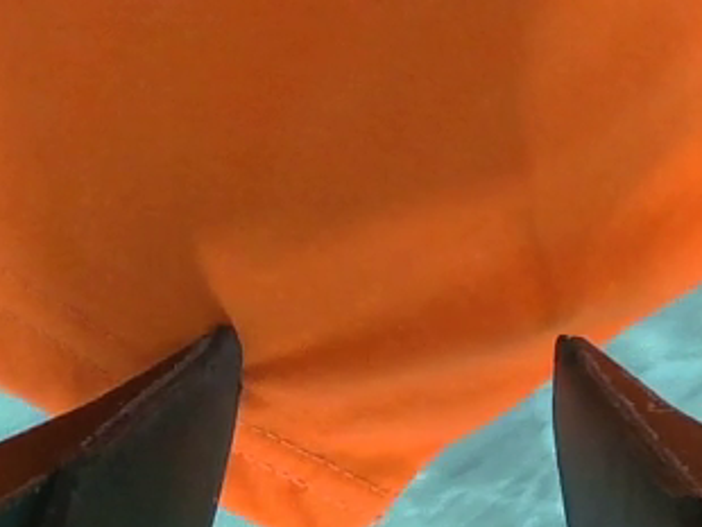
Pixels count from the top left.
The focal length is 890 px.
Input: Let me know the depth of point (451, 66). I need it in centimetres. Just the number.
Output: 12.3
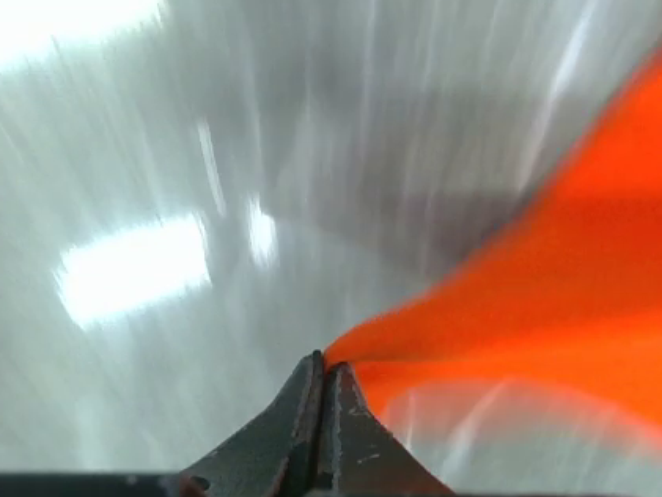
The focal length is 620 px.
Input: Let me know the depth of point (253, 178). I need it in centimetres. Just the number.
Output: 21.7
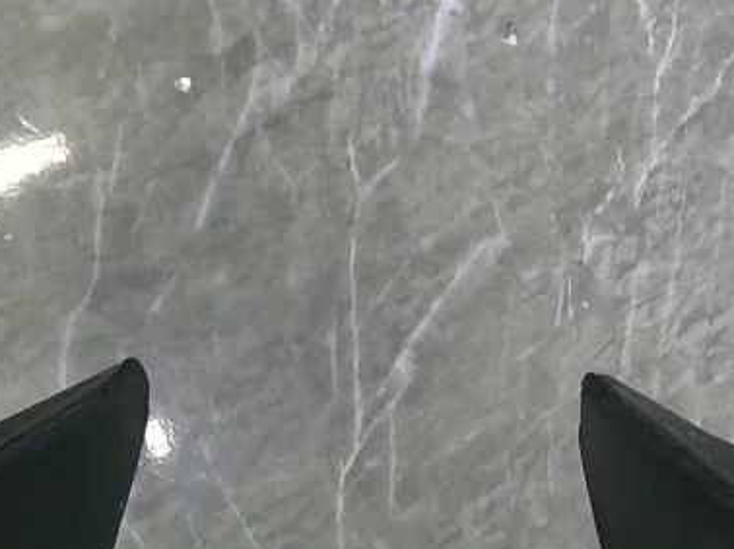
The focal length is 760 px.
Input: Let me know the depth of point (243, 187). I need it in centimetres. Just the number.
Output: 36.9
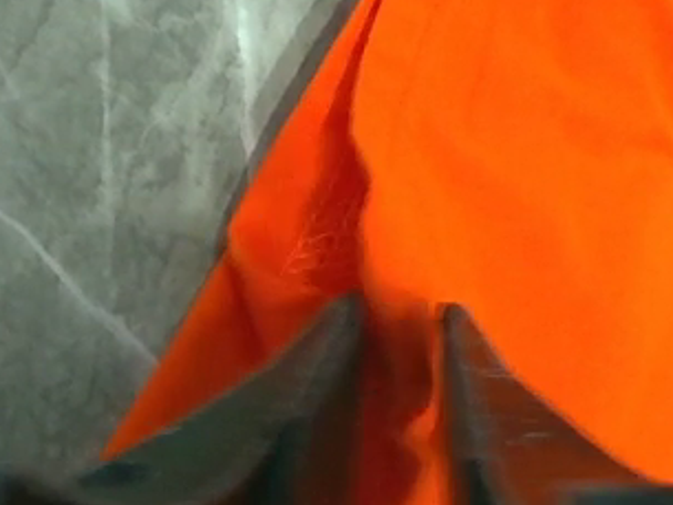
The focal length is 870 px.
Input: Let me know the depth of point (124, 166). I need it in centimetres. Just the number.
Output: 15.1
